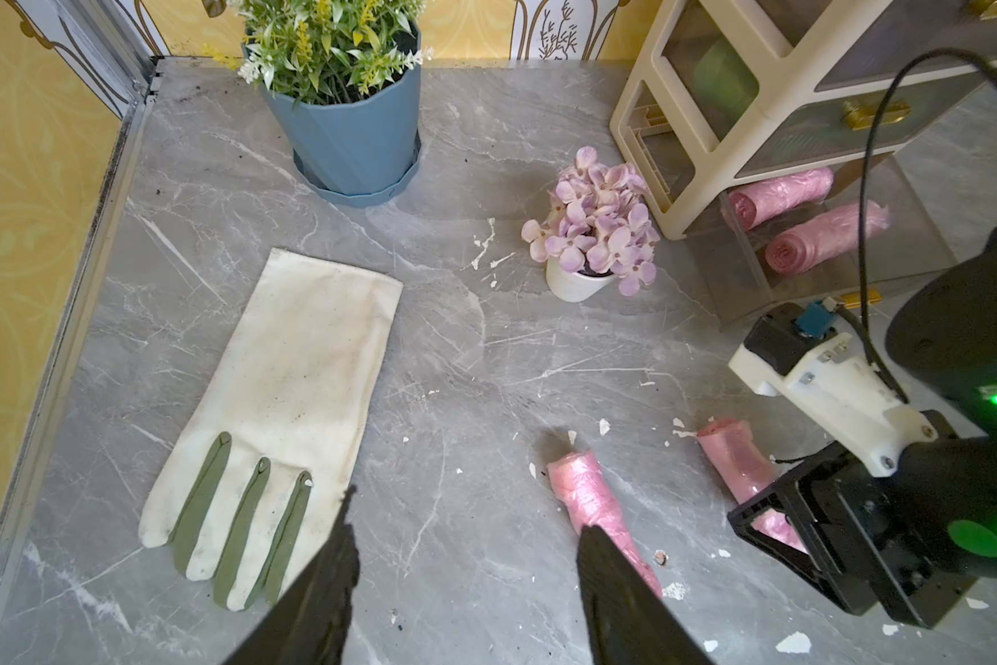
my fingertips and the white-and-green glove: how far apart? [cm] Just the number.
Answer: 26
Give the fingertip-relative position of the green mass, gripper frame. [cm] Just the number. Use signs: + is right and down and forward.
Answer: (21, -12, 29)
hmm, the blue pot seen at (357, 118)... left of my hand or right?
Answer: left
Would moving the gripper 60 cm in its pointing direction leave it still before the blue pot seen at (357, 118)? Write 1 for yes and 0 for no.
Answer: 0
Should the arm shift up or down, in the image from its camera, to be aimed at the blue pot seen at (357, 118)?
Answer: up
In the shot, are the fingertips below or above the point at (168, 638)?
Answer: above
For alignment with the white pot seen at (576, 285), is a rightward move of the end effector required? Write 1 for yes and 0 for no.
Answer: 1
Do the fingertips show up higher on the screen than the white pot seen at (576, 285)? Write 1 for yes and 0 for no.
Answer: 0
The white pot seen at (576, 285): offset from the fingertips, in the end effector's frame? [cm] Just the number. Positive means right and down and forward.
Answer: (10, 3, 25)
